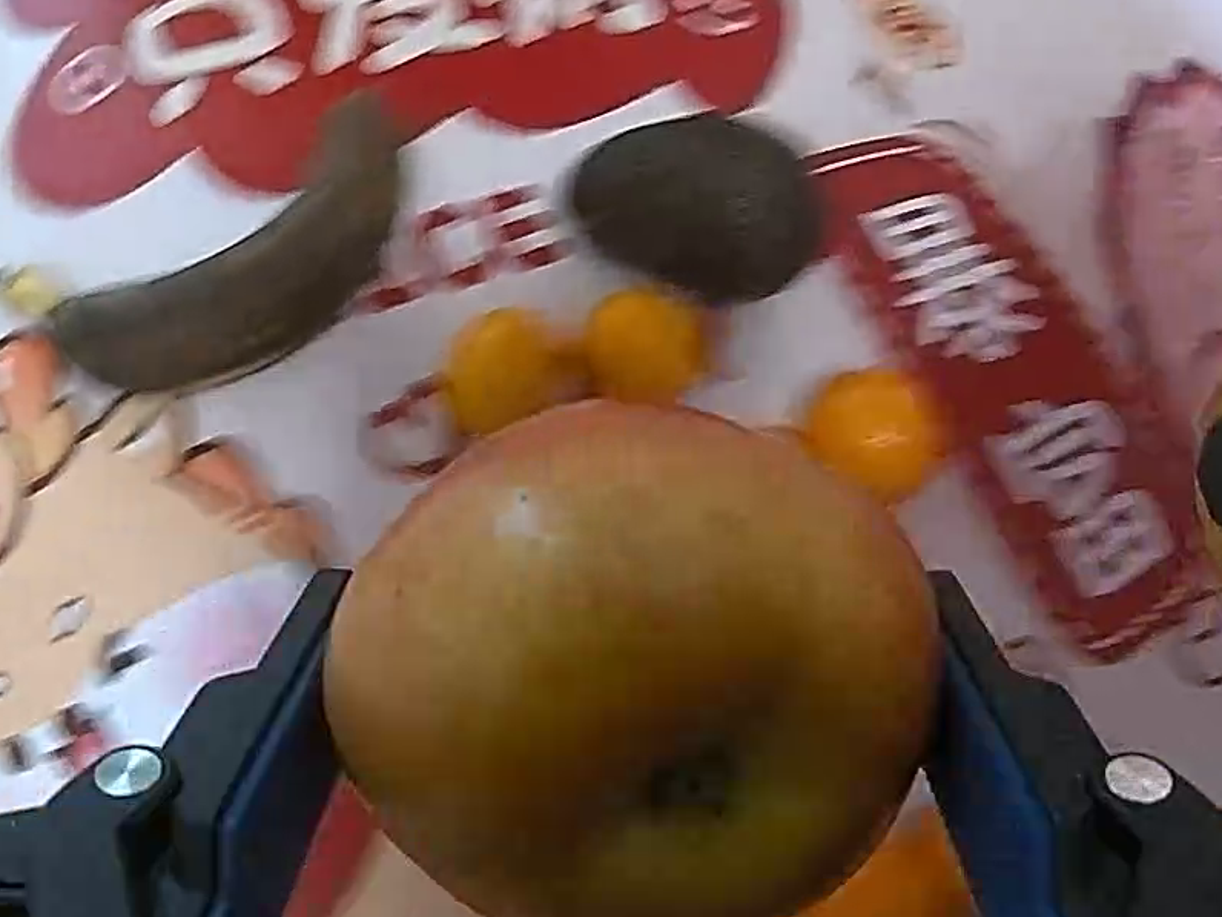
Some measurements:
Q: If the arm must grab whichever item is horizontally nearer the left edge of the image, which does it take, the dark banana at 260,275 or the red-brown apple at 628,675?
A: the dark banana
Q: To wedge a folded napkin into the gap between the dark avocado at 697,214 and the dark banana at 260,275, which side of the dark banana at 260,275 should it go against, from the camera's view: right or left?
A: right
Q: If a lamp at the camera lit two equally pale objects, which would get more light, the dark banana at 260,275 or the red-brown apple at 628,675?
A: the red-brown apple
